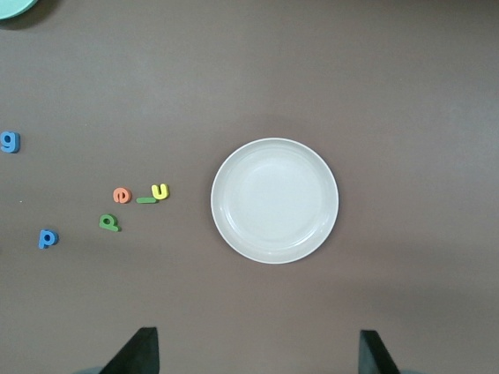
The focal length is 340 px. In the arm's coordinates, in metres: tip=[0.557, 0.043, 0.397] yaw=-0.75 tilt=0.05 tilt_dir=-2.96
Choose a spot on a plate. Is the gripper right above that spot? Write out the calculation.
Plate: pixel (275, 196)
Where the gripper would land: (281, 212)
Error right in the picture ≈ -0.010 m
Error up in the picture ≈ 0.027 m
Picture right, in the arm's axes = (cos(yaw), sin(yaw)) = (cos(-0.75), sin(-0.75)) = (0.732, -0.682)
Picture up, in the arm's axes = (-sin(yaw), cos(yaw)) = (0.682, 0.732)
Move = error right × picture right + error up × picture up = -0.010 × (0.732, -0.682) + 0.027 × (0.682, 0.732) = (0.011, 0.027) m
Target = tip + move = (0.557, 0.043) + (0.011, 0.027) = (0.568, 0.070) m
Distance to move = √(0.011² + 0.027²) = 0.029 m
Lined up (within 0.02 m)? 0.029 ≥ 0.02, so no
